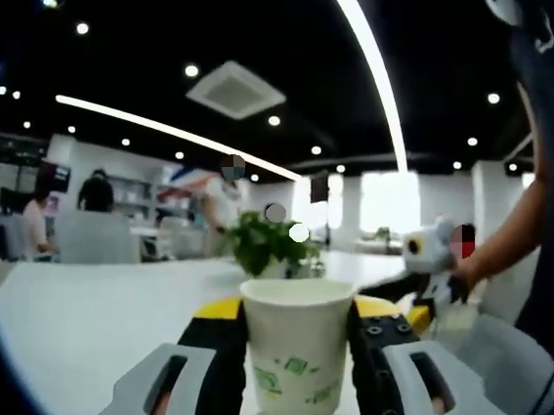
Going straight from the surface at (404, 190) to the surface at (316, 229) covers two hundred seventy-three centimetres.
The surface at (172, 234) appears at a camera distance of two hundred forty-nine centimetres.
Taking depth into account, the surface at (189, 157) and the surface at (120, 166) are two hundred eighteen centimetres apart.
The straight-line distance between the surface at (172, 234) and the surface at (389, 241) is three hundred ten centimetres.
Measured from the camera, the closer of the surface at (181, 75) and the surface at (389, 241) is the surface at (181, 75).
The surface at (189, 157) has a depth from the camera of five hundred sixty-six centimetres.
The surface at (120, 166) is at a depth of three hundred eighty-seven centimetres.
